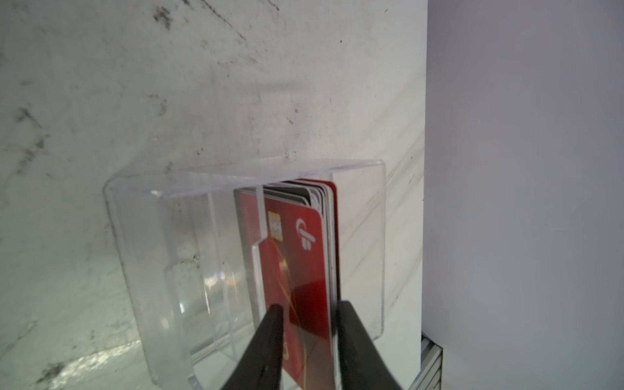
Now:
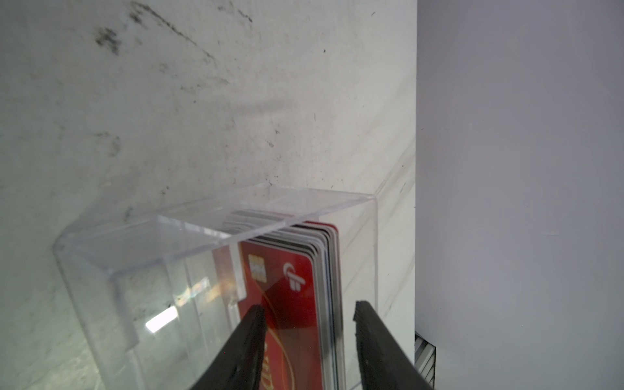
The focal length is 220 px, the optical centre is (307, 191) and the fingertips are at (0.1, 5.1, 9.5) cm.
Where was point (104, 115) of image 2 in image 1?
[155, 80]
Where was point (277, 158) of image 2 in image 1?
[295, 135]
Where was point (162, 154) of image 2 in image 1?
[199, 119]
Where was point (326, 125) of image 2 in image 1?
[341, 109]
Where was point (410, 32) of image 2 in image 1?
[420, 30]
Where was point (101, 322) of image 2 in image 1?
[142, 251]
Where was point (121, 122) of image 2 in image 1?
[168, 87]
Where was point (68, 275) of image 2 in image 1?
[114, 215]
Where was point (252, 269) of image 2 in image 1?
[271, 226]
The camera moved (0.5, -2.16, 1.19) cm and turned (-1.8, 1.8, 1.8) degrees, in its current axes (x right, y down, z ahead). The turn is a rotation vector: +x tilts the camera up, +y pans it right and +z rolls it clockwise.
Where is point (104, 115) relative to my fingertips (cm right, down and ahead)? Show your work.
Same point in image 1: (155, 80)
Lens distortion: small
Without the rotation = (155, 80) rotated by (1.8, -1.8, -1.8) degrees = (138, 74)
Shift in y = 74 − 115 = -41 px
Pixels from centre = 74 − 191 = -117 px
Depth = (focal length × move down − pixels from centre × move ahead) / shift = (220 × (-2.16) − (-117) × 1.19) / (-41) = (-475.2 − (-139.23)) / (-41) = -335.97 / (-41) = 8.2 cm
Right of the camera ≈ -7.6 cm
Down from the camera ≈ -2.6 cm
From the fingertips = (right, down, depth) − fingertips = (-7.6, -2.6, 8.2) − (0.1, 5.1, 9.5) = (-7.7, -7.7, -1.3) cm
Between the fingers? no
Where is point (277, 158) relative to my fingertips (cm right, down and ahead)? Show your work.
Same point in image 1: (295, 135)
Lens distortion: small
Without the rotation = (295, 135) rotated by (1.8, -1.8, -1.8) degrees = (286, 128)
Shift in y = 128 − 158 = -30 px
Pixels from centre = 128 − 191 = -63 px
Depth = (focal length × move down − pixels from centre × move ahead) / shift = (220 × (-2.16) − (-63) × 1.19) / (-30) = (-475.2 − (-74.97)) / (-30) = -400.23 / (-30) = 13.3 cm
Right of the camera ≈ -1.9 cm
Down from the camera ≈ -1.8 cm
From the fingertips = (right, down, depth) − fingertips = (-1.9, -1.8, 13.3) − (0.1, 5.1, 9.5) = (-2.0, -6.9, 3.8) cm
Between the fingers? no
